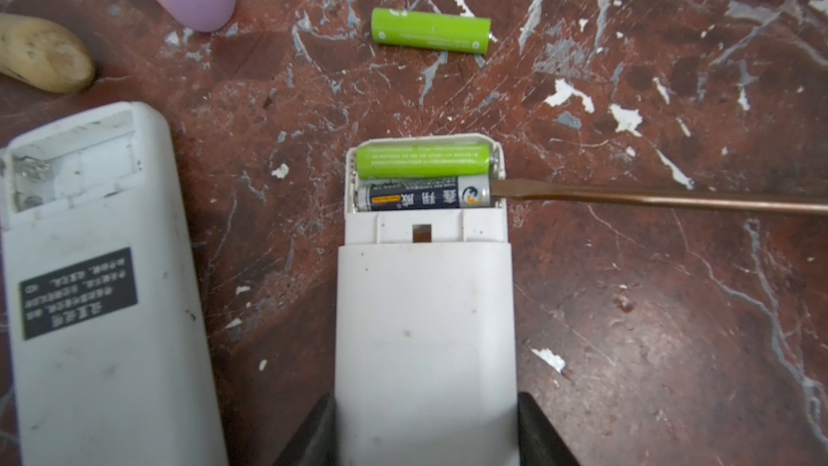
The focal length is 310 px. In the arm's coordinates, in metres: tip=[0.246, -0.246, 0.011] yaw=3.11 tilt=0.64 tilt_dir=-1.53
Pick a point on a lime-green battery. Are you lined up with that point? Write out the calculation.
Lime-green battery: pixel (411, 28)
Where the gripper would land if it went straight down: (427, 416)
Error right in the image ≈ -0.005 m
Error up in the image ≈ 0.122 m
Image right, in the arm's axes = (cos(yaw), sin(yaw)) = (cos(3.11), sin(3.11)) = (-1.000, 0.032)
Image up, in the arm's axes = (-sin(yaw), cos(yaw)) = (-0.032, -1.000)
Move = error right × image right + error up × image up = -0.005 × (-1.000, 0.032) + 0.122 × (-0.032, -1.000) = (0.001, -0.122) m
New position = tip + move = (0.246, -0.246) + (0.001, -0.122) = (0.247, -0.368) m
Length of the move = √(0.001² + (-0.122)²) = 0.122 m
Lined up (within 0.02 m)? 0.122 ≥ 0.02, so no
